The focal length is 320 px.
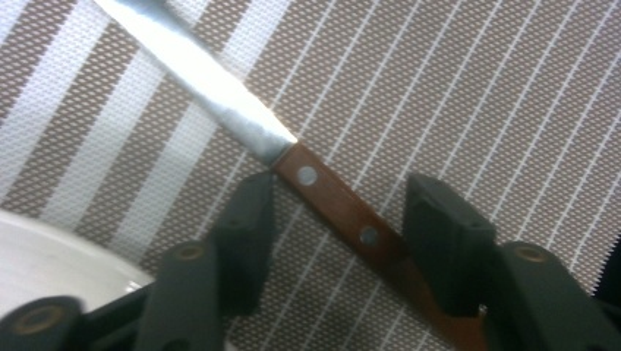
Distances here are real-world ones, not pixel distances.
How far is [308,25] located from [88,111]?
79 mm

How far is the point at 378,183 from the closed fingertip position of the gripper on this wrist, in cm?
1.7

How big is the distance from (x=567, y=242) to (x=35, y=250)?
0.577 ft

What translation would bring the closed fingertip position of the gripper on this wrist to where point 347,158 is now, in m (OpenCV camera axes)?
(0.005, -0.013, 0.002)

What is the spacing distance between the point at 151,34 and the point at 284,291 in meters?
0.098

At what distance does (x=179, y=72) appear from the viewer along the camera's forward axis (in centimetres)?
10.6

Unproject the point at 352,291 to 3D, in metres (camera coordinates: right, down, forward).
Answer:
(0.015, 0.042, 0.115)

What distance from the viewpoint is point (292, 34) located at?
111 mm

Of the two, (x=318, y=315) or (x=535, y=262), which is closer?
(x=535, y=262)

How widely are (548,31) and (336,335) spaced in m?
0.141

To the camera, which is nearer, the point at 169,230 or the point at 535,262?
the point at 535,262

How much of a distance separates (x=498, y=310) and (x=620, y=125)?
118mm

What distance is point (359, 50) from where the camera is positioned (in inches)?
4.47

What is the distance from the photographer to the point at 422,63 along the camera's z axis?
116 mm

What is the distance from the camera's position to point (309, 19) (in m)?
0.111

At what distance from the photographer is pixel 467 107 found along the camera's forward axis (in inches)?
4.69

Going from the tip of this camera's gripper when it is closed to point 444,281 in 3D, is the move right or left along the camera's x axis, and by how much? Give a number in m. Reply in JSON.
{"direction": "right", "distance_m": 0.022}

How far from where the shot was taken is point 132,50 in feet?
0.344

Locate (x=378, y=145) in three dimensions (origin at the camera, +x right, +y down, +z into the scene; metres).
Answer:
(0.025, -0.011, 0.116)

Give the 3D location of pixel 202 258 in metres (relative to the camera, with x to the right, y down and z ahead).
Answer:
(-0.021, 0.016, 0.063)

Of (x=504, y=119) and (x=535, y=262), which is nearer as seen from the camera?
(x=535, y=262)

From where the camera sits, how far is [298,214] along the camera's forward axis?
0.112m

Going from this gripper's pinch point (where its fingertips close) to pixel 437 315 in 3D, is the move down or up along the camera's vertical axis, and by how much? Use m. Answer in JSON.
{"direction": "down", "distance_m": 0.035}

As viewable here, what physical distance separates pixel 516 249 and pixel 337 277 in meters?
0.063

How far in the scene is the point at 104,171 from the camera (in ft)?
0.345
